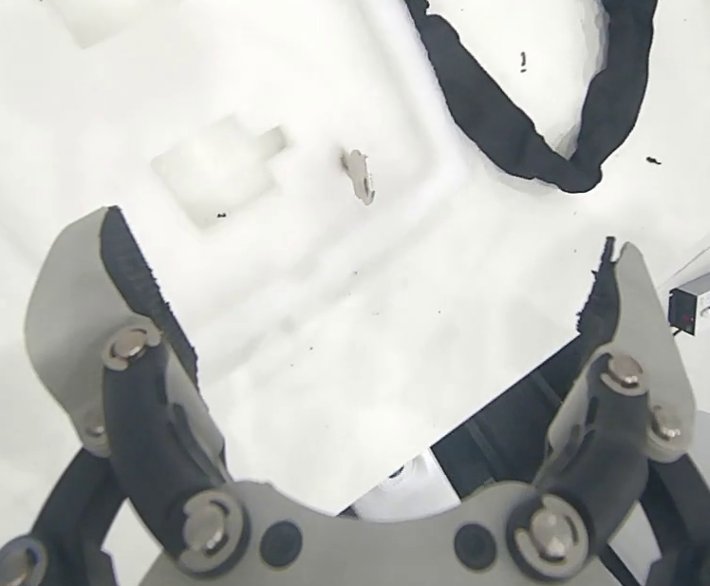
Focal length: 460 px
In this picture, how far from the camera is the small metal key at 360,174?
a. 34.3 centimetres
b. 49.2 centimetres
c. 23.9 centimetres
c
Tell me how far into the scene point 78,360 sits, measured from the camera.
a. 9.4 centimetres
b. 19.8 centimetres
a
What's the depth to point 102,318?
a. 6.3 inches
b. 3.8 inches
b
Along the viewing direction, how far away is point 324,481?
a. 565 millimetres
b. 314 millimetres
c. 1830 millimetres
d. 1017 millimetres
b
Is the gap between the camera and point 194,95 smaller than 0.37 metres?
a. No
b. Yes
b
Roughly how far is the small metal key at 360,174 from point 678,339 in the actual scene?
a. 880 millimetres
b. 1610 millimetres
b
